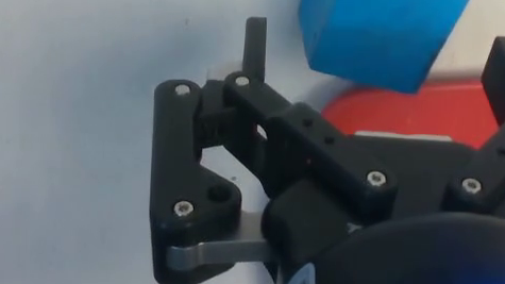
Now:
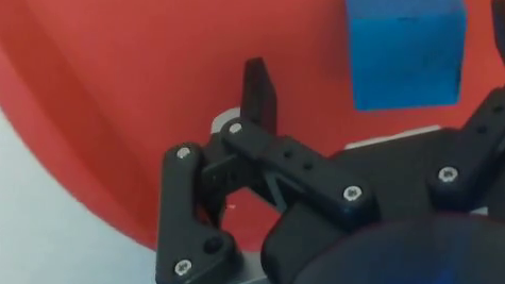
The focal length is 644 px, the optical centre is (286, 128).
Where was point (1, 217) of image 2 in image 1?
out of view
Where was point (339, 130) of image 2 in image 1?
out of view
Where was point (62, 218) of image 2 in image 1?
out of view
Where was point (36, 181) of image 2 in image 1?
out of view
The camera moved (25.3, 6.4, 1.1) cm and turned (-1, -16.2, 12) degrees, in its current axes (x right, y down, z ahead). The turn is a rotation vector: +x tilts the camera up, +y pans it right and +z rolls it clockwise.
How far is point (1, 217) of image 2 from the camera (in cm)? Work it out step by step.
In image 1: out of view, so can't triangulate
Depth by eye: about 42.6 cm
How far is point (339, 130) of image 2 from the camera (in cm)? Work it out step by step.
In image 1: out of view, so can't triangulate
Depth by eye: about 37.2 cm
